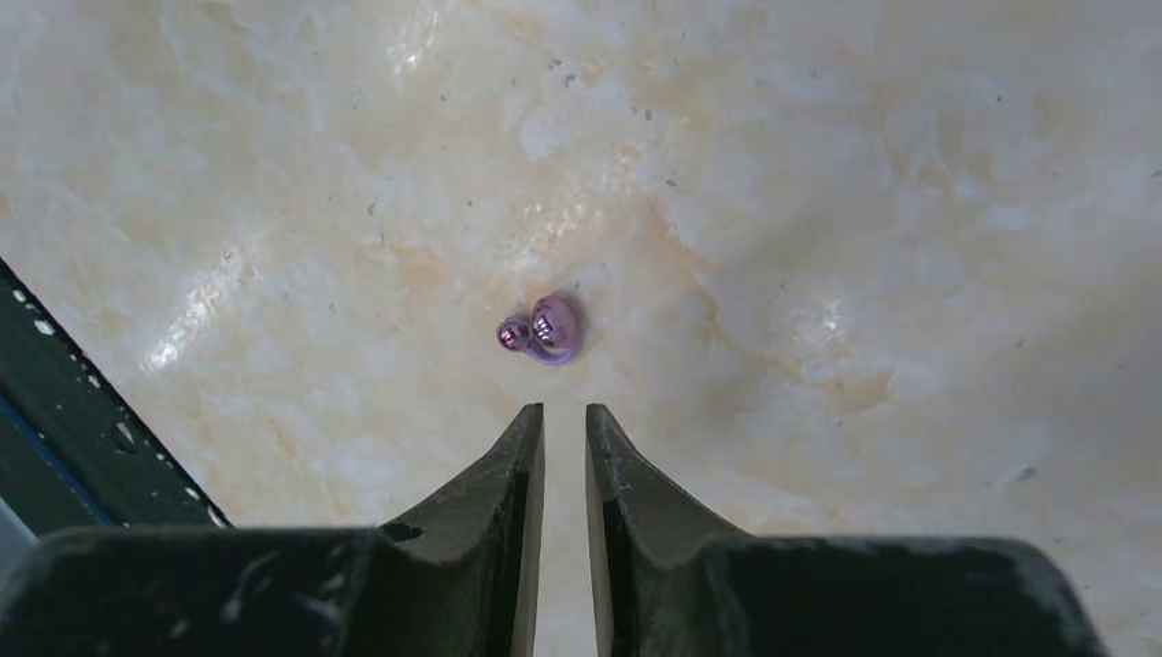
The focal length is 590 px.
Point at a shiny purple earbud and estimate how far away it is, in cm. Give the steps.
Position in the image: (546, 338)
Opposite edges: (518, 351), (575, 318)
Size in pixels = sqrt((575 - 518)^2 + (351 - 318)^2) = 66 px
True size ≈ 2.4 cm
Distance from the camera = focal length * true size / size in pixels = 590 * 2.4 / 66 = 21.5 cm
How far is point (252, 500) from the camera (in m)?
0.284
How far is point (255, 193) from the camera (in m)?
0.234
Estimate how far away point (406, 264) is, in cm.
22.5
